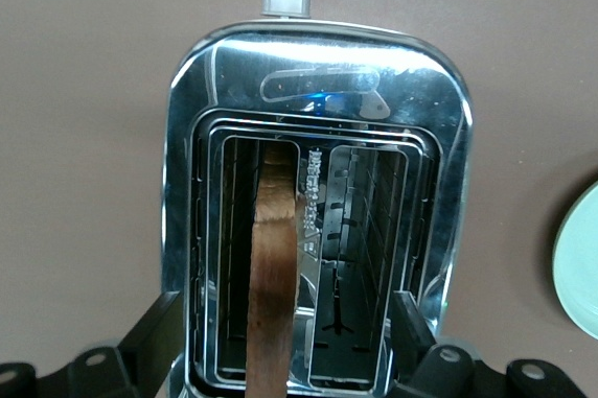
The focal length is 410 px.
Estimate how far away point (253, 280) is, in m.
0.163
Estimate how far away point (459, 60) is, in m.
0.359
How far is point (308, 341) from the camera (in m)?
0.213
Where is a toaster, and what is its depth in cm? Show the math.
Location: (368, 104)
Endpoints: (163, 178), (464, 197)
Size in pixels = √((464 - 163)² + (197 - 178)²) = 302 px
Real size ≈ 14.7 cm
Distance from the camera = focal length × real size / size in pixels = 410 × 14.7 / 302 = 20.0 cm
